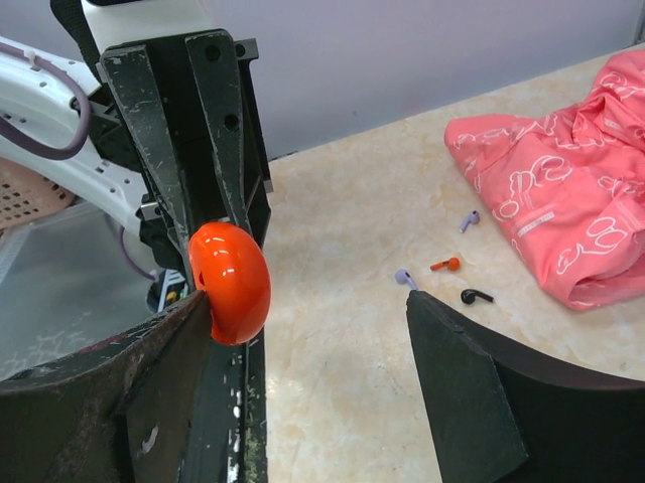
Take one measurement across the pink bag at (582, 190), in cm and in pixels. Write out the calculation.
Real size ≈ 21.4 cm
Edges: (551, 113), (625, 298)
Apparent size = √((625 − 551)² + (298 − 113)²) = 199 px
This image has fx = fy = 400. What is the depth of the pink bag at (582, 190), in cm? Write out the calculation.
Depth = focal length × real size / apparent size = 400 × 21.4 / 199 = 43.0 cm
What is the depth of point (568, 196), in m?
0.39
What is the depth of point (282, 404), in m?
0.41
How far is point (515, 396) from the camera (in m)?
0.07
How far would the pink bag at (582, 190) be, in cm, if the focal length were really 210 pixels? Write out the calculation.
Depth = focal length × real size / apparent size = 210 × 21.4 / 199 = 22.6 cm
